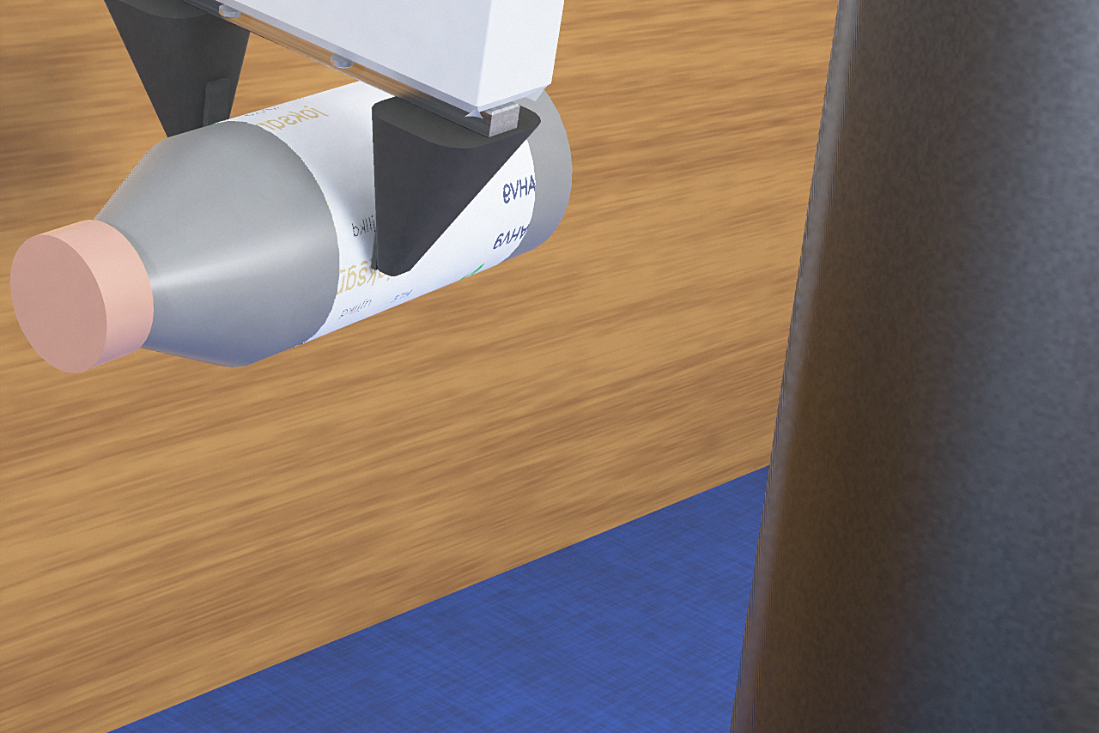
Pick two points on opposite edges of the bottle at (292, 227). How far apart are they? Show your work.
Actual size ≈ 5.2 cm
Edge pixels: (247, 113), (333, 331)
Size in pixels = √((333 − 247)² + (331 − 113)²) = 234 px
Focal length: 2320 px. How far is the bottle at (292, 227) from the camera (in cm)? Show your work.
Distance = focal length × actual size ÷ size in pixels = 2320 × 5.2 ÷ 234 = 51.6 cm
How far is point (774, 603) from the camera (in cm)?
22.8
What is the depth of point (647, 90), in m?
0.92
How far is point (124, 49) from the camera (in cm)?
68.3
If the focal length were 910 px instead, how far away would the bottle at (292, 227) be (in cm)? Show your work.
Distance = focal length × actual size ÷ size in pixels = 910 × 5.2 ÷ 234 = 20.2 cm
